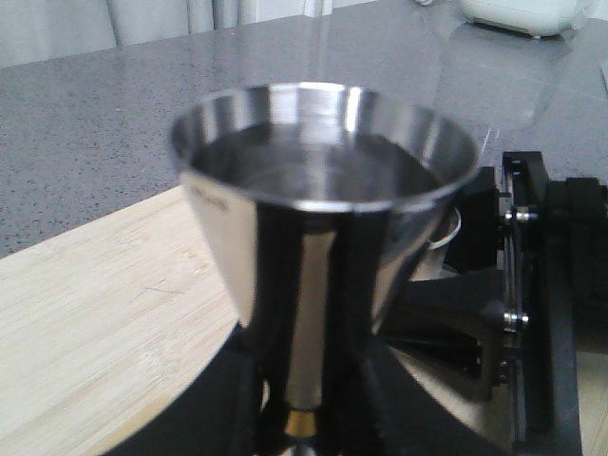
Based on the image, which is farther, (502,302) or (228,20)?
(228,20)

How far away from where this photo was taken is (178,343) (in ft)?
0.685

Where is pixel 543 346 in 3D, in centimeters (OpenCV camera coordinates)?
(7.9, 4.5, 15.6)

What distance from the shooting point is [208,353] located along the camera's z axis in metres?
0.205

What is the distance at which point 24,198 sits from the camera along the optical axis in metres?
0.315

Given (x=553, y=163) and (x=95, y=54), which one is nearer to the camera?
(x=553, y=163)

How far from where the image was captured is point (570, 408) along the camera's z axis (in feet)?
0.465

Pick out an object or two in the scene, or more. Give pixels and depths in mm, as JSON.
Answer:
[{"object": "white appliance", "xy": [522, 14], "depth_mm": 786}]

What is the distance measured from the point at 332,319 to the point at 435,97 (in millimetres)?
517

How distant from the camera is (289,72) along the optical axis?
1.867 feet

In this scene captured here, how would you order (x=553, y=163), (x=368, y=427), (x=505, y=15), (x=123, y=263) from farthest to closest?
(x=505, y=15) → (x=553, y=163) → (x=123, y=263) → (x=368, y=427)

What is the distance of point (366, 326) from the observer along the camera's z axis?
0.074 m

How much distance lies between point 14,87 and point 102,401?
0.392 m

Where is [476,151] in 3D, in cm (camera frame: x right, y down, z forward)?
(3.0, -1.0, 8.3)

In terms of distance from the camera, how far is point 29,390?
18.5 centimetres

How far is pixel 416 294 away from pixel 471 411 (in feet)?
0.190

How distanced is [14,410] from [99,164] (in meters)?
0.216

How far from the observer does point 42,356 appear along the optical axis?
0.648ft
